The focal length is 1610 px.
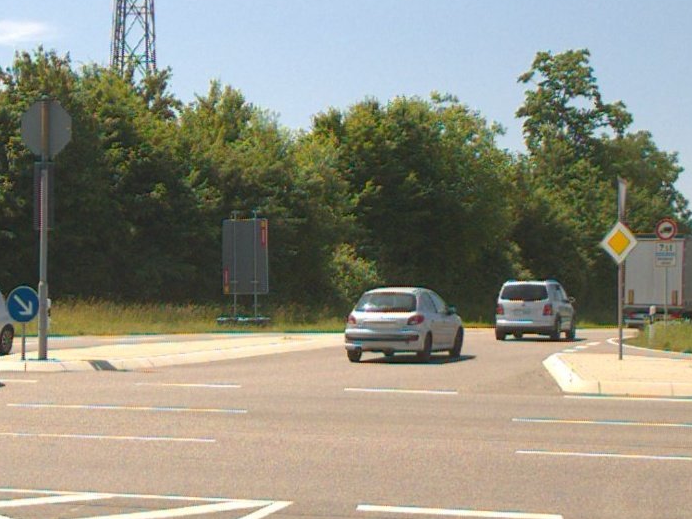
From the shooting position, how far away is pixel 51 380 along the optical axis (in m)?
23.8

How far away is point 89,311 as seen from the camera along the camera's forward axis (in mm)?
54948

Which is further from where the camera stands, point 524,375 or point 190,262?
point 190,262

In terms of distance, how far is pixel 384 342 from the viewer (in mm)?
31604

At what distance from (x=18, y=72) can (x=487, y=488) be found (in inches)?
2069

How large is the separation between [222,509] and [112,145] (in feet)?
181

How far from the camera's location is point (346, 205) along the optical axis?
252ft

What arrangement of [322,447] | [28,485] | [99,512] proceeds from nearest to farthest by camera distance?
[99,512] → [28,485] → [322,447]

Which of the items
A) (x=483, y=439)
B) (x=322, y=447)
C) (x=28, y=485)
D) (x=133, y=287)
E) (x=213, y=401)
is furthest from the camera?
(x=133, y=287)

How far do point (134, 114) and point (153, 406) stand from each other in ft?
158

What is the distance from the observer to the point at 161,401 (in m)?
20.9

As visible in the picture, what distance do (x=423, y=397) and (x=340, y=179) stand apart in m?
54.3

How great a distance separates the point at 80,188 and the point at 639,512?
5102 centimetres

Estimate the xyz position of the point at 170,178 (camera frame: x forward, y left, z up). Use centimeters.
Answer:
(6643, 724, 318)

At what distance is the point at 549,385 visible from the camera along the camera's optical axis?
25261 mm

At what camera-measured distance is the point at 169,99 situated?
71.7m

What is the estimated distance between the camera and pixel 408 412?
19.9 m

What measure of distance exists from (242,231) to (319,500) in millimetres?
50547

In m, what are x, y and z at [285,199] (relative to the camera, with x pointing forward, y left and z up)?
(74.61, 2.80, 2.62)

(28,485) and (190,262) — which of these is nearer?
(28,485)

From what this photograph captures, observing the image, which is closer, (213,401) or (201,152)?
(213,401)

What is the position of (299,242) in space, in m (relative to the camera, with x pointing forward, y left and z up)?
(76.91, 2.22, 0.76)

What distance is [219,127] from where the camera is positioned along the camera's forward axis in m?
76.7
